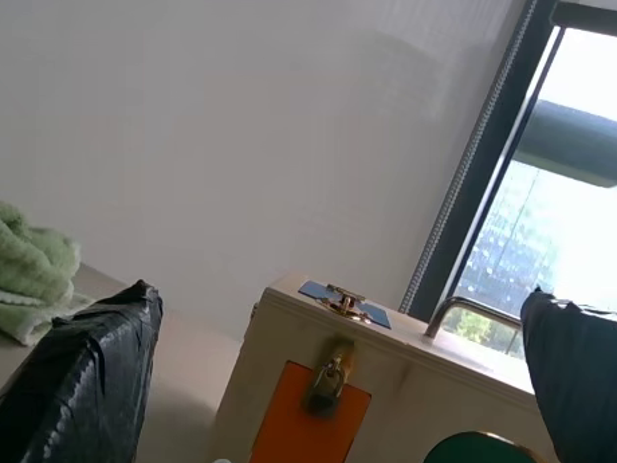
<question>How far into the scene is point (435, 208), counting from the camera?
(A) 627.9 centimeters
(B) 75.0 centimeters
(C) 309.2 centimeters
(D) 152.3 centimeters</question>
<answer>B</answer>
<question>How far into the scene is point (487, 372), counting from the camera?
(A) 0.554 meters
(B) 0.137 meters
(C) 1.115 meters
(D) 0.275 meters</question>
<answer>D</answer>
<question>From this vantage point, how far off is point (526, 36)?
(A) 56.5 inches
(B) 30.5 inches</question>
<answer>B</answer>
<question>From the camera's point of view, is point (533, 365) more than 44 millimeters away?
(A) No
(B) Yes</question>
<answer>B</answer>
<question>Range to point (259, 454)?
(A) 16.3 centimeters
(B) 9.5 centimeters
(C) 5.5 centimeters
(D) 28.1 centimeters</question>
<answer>D</answer>
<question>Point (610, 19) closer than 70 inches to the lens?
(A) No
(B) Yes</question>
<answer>B</answer>
